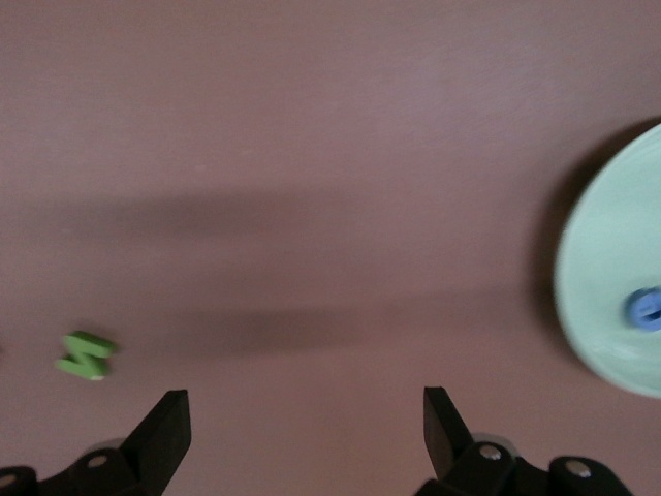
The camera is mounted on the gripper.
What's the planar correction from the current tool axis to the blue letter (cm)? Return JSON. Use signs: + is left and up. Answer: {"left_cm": -23.2, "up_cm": 0.4}
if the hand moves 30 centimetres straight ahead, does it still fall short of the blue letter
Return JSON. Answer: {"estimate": false}
